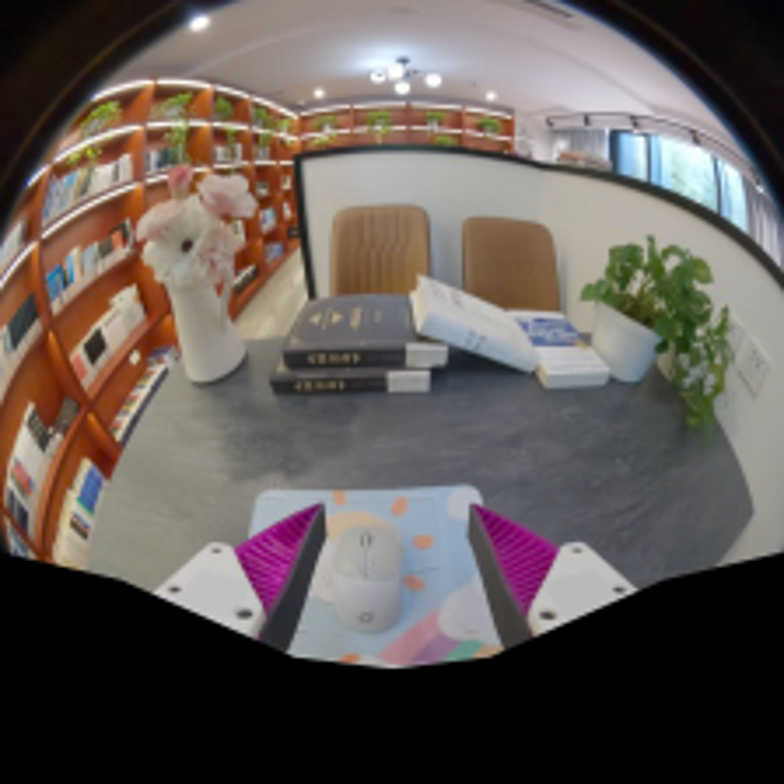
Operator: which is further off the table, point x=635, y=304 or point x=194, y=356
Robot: point x=635, y=304
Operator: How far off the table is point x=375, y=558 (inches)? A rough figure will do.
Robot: 1
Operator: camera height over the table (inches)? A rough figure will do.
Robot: 12
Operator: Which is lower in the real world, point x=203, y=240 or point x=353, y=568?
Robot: point x=353, y=568
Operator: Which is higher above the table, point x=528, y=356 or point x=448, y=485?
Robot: point x=528, y=356
